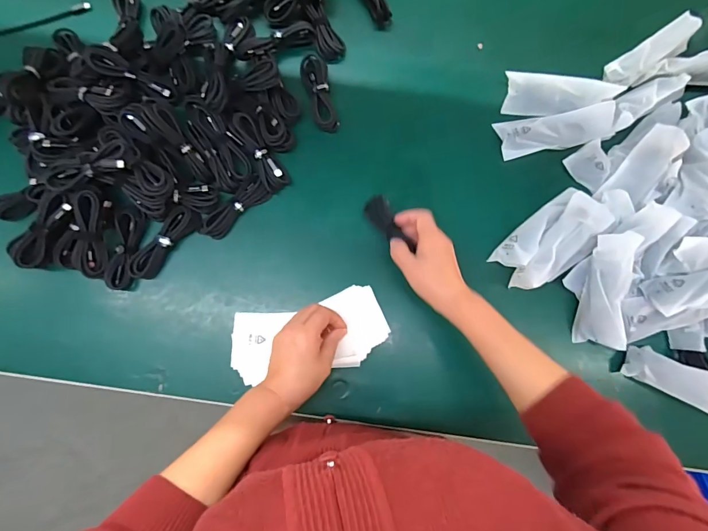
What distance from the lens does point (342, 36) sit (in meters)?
0.581

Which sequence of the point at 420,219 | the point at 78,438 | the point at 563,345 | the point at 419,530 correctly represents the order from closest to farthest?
the point at 419,530 < the point at 420,219 < the point at 563,345 < the point at 78,438

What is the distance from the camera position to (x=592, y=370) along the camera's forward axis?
52.8 cm

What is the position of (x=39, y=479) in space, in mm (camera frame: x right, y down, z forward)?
(-1027, 699, 1253)

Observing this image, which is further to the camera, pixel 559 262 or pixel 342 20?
pixel 342 20

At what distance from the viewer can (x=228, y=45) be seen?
0.542 m

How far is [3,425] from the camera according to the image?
48.08 inches

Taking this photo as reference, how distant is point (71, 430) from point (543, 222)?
4.900 ft

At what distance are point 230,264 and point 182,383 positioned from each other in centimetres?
16.8

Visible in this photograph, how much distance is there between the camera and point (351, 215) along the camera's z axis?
535mm

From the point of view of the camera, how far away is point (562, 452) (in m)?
0.334

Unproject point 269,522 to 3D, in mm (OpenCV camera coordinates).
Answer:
(-44, 134, 201)

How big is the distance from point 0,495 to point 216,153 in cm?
151.0

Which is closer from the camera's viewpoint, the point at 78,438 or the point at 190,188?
the point at 190,188

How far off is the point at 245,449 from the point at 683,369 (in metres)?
0.548

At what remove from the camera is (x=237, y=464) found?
0.357 meters

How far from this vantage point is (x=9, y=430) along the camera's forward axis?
48.26 inches

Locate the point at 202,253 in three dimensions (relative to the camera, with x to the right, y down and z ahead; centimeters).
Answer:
(-20.6, -1.7, 52.2)

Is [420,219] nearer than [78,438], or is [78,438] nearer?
[420,219]

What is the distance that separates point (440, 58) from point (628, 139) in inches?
11.85

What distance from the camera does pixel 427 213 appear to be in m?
0.471

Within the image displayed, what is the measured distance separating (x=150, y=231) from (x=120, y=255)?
0.158ft

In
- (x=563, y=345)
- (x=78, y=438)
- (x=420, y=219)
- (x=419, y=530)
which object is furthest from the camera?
(x=78, y=438)
